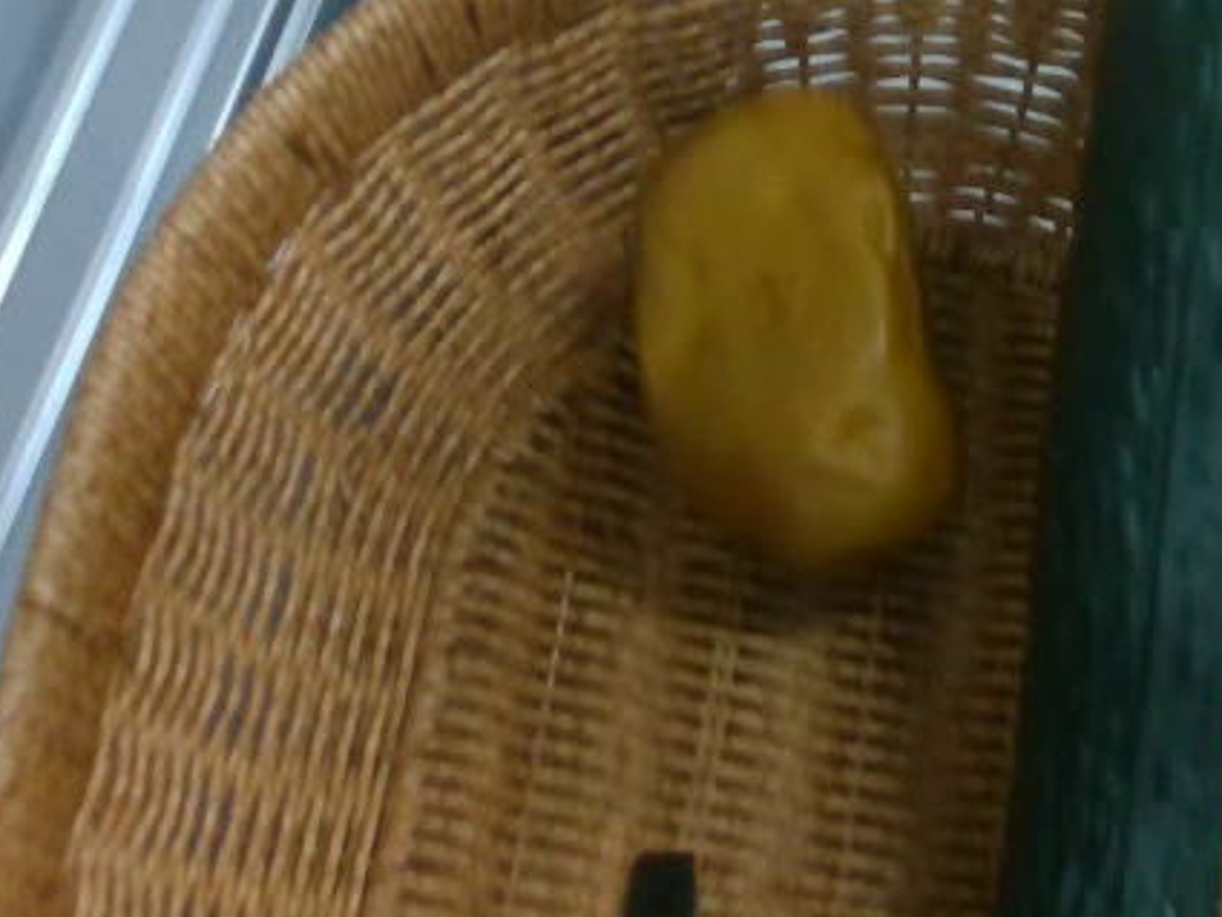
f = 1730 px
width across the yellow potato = 5.4 cm
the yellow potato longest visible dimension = 8.9 cm
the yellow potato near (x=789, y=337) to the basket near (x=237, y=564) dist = 11.0 cm
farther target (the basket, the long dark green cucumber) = The basket
